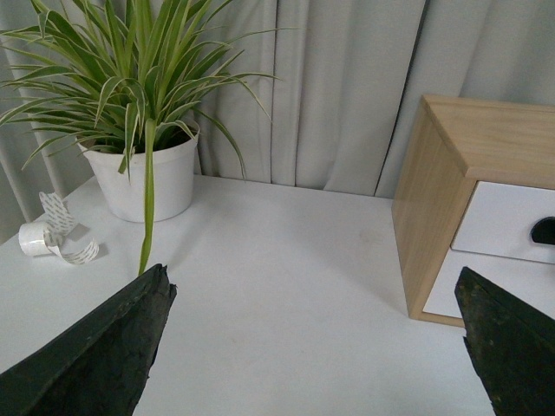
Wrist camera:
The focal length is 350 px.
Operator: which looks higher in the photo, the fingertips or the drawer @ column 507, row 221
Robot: the drawer @ column 507, row 221
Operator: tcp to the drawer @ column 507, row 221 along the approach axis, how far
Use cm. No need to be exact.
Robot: 20 cm
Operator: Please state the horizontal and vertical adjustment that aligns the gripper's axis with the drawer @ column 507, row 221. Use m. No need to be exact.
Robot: right by 0.21 m, then down by 0.10 m
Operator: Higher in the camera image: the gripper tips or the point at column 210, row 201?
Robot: the point at column 210, row 201
